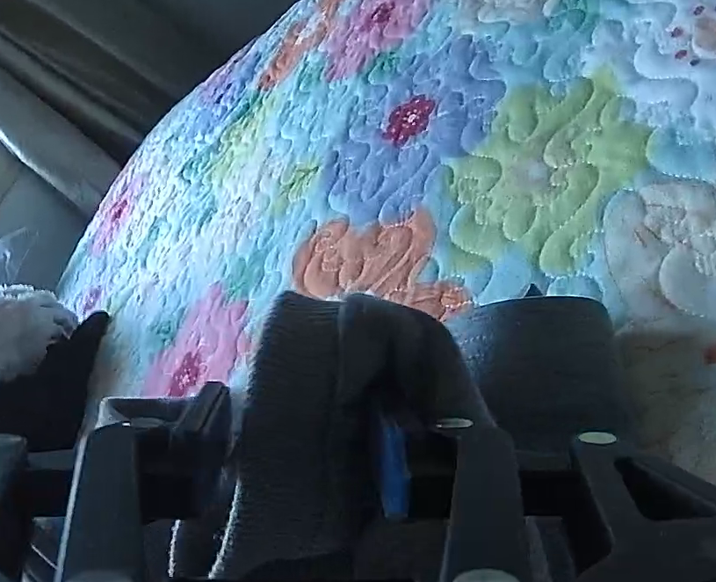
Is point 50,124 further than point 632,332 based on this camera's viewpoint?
Yes

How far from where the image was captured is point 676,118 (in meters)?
0.282

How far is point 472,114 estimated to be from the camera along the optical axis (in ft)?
1.359

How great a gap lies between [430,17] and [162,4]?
1.253 m

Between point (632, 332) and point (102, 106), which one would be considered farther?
point (102, 106)

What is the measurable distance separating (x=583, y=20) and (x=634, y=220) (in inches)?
6.80

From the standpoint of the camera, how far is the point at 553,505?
86 mm

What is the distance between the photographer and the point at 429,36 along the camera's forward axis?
0.528 m

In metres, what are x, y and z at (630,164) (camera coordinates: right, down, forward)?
(0.131, -0.058, 0.293)

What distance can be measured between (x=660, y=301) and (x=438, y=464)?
0.179 m

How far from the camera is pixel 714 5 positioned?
0.293m

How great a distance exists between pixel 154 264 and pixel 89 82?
0.832 m

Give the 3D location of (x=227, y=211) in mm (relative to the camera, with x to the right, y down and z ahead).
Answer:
(-128, -78, 645)

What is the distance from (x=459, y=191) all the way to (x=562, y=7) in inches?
5.91

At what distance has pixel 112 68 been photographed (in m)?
1.395

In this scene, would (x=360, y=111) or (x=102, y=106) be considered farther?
(x=102, y=106)

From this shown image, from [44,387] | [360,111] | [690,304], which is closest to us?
[690,304]

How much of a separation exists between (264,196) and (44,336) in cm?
32.1

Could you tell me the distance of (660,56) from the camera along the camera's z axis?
31.0 centimetres

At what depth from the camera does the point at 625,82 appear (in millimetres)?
323

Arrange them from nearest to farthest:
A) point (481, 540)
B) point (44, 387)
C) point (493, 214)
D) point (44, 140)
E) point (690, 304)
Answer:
point (481, 540) → point (690, 304) → point (493, 214) → point (44, 387) → point (44, 140)

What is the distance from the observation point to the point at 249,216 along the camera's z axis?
1.945 ft

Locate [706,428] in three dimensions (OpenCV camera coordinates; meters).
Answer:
(0.118, 0.047, 0.197)
